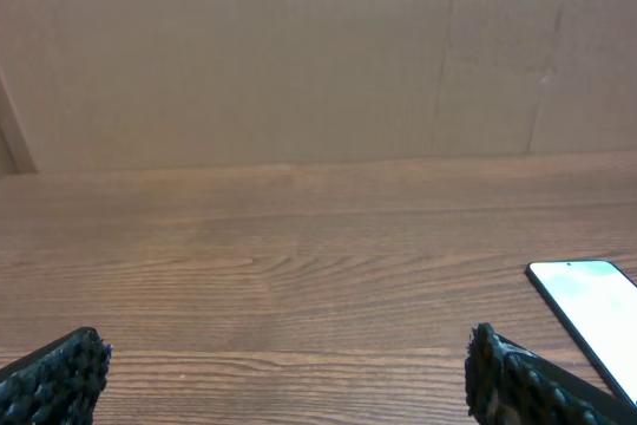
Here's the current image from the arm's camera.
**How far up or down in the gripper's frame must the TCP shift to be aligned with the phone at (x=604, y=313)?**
Down 13.2 centimeters.

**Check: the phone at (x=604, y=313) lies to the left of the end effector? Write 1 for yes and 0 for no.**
0

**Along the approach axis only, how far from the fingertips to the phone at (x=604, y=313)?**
~16.6 centimeters.

